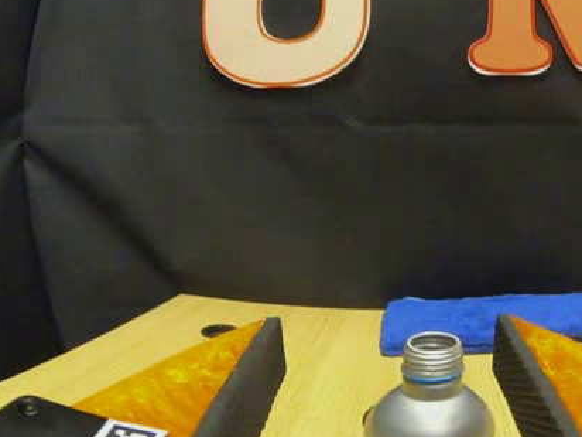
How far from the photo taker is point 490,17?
482 mm

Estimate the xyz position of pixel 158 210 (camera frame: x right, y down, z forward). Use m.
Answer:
(-0.204, -0.008, 0.679)

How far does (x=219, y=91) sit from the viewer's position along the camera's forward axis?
0.601 metres

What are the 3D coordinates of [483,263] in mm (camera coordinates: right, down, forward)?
(269, 82, 601)

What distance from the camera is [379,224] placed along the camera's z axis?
2.005 ft

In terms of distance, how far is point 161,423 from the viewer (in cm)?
10.5

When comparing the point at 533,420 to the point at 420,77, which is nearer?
the point at 533,420

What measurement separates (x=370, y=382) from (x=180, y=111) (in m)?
0.473

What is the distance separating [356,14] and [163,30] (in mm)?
290

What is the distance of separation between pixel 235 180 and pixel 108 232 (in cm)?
25.7

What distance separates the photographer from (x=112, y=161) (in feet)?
2.201

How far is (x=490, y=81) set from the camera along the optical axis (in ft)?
1.686

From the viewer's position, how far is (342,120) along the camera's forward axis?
57.3 centimetres

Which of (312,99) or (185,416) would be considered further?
(312,99)

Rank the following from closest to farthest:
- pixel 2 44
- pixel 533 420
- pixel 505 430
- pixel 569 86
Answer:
1. pixel 533 420
2. pixel 505 430
3. pixel 569 86
4. pixel 2 44

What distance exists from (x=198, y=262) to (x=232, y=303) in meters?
0.091

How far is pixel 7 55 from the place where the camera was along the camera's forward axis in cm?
62.5

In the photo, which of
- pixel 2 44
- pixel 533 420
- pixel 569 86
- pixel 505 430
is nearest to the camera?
pixel 533 420

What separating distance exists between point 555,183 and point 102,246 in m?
0.714

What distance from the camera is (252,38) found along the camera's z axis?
22.25 inches

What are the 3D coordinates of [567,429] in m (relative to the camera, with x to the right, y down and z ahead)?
(0.061, 0.063, 0.084)

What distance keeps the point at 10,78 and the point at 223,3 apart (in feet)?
1.363

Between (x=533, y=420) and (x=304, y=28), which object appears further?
(x=304, y=28)
